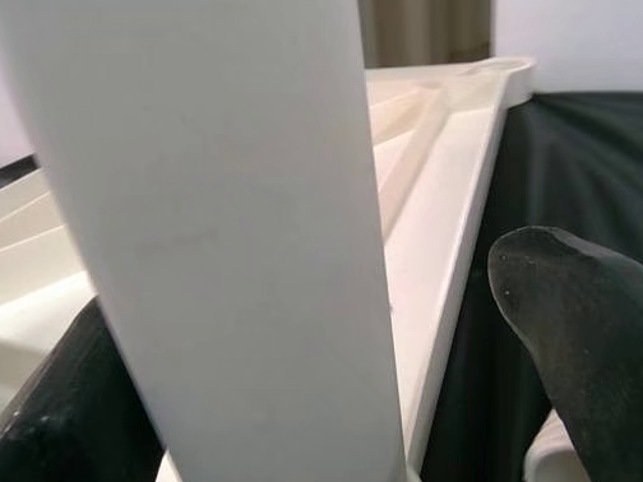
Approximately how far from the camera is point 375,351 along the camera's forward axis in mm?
73

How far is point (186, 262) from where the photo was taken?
5.7 centimetres

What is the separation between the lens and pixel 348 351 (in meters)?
0.067

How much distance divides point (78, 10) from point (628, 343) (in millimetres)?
74

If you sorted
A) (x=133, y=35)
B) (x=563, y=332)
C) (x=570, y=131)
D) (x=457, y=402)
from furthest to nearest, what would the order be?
(x=570, y=131) → (x=457, y=402) → (x=563, y=332) → (x=133, y=35)

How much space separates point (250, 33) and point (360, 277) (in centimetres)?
3.2

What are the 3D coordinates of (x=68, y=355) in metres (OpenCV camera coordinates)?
(-0.031, 0.014, 0.062)

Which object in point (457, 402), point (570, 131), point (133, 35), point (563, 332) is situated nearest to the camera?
point (133, 35)

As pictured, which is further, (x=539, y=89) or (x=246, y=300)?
(x=539, y=89)

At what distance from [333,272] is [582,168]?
0.401 meters

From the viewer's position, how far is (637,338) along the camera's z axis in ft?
0.209

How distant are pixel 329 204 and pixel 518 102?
1.589 feet

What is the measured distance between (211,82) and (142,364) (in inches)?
1.33

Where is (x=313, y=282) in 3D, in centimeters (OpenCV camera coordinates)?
(-0.1, 0.5, 6.1)

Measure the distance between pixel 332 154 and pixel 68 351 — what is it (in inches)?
1.58

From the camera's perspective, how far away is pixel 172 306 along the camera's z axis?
5.8cm

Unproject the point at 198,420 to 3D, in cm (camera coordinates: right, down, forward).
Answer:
(-1.5, 2.2, 6.3)

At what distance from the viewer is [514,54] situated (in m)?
0.481

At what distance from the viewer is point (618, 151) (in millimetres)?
427

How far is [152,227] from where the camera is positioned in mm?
56

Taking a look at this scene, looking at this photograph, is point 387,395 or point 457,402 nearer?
point 387,395

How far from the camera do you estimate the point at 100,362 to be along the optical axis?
0.198ft

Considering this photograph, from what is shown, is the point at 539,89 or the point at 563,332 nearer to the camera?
the point at 563,332
